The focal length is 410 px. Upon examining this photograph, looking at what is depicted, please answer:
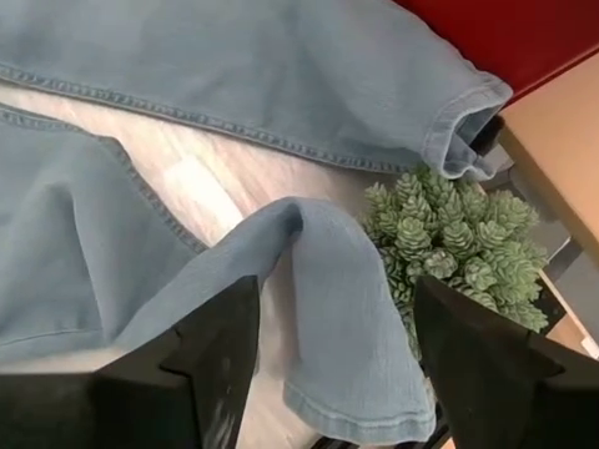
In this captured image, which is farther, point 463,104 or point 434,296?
point 463,104

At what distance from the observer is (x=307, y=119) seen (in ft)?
1.325

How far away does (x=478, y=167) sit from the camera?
1.078 feet

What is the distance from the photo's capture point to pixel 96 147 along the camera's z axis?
1.123ft

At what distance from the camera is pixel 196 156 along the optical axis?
37.4 centimetres

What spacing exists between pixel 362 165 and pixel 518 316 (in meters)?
0.197

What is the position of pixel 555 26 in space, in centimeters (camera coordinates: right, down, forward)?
(17.7, -13.7, 27.6)

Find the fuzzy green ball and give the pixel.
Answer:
(459,243)

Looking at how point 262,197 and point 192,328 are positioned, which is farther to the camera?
point 262,197

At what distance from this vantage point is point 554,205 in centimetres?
44.4

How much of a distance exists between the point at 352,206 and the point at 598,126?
0.994ft

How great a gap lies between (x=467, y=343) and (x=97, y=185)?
0.323 metres

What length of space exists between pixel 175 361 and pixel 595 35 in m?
0.333

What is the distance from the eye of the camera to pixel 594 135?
1.468 ft

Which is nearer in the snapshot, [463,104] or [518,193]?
[463,104]

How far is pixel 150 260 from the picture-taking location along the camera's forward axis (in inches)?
13.23

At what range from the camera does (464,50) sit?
0.345m

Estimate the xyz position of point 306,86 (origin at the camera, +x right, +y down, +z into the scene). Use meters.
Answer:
(0.007, -0.140, 0.409)
